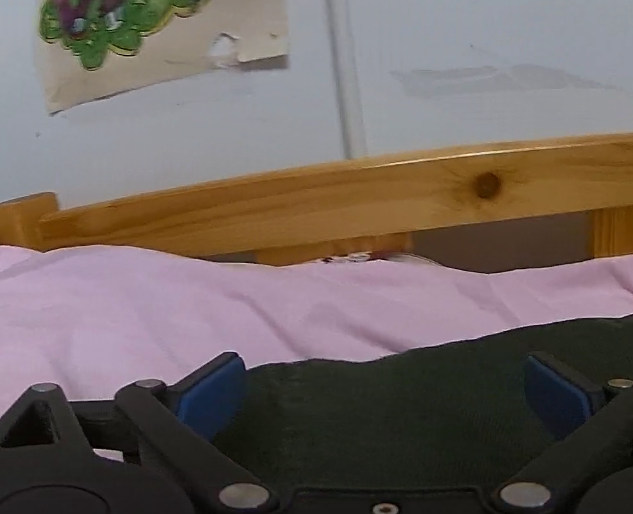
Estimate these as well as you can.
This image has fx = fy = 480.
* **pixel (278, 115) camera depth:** 42.3 centimetres
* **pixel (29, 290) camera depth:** 28.0 centimetres
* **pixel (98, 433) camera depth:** 9.1 centimetres
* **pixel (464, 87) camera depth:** 39.4 centimetres
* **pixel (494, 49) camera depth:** 38.1 centimetres
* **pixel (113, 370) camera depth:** 24.3 centimetres
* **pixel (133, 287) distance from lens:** 29.2 centimetres
